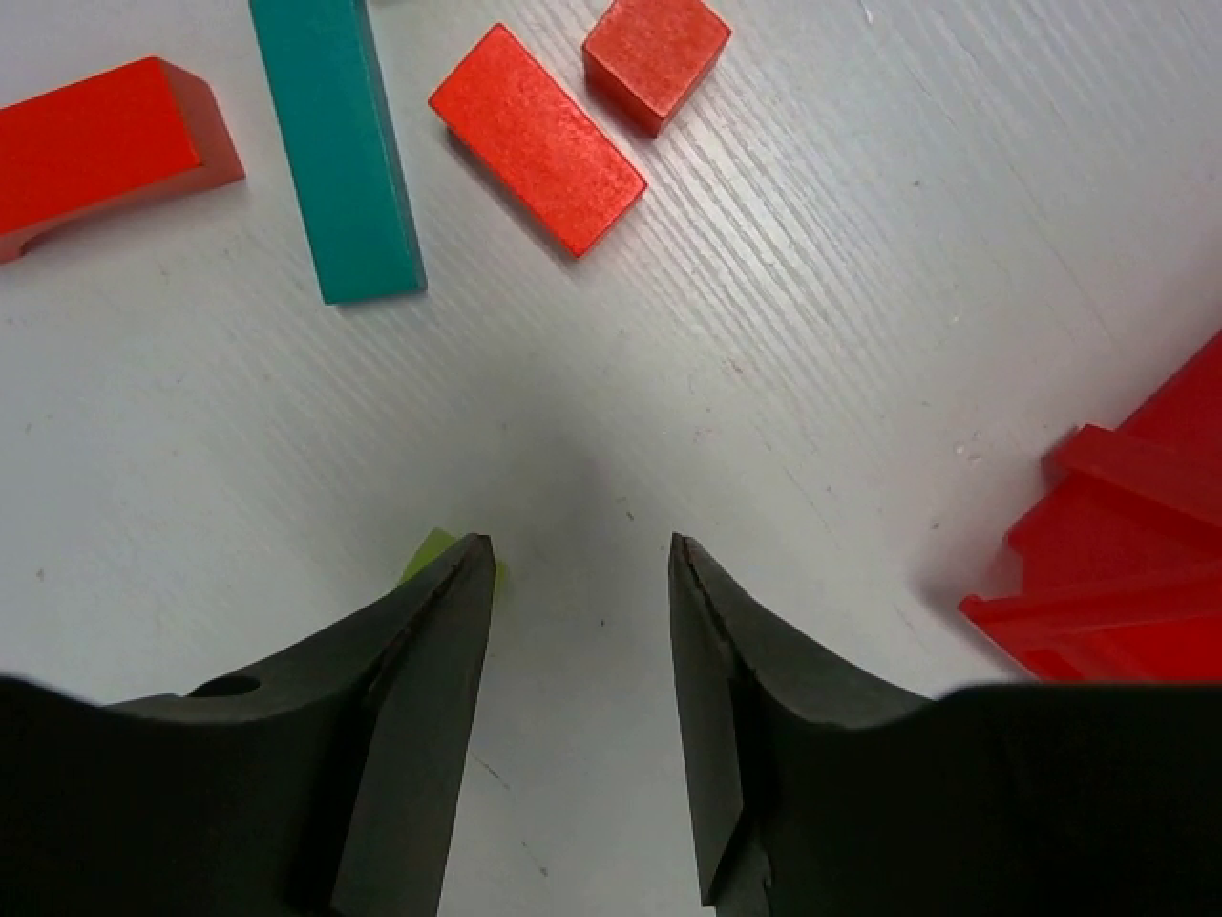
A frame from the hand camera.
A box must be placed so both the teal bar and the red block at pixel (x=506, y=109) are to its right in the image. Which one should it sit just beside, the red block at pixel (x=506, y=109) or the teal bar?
the teal bar
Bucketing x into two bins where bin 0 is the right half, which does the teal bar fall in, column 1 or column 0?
column 1
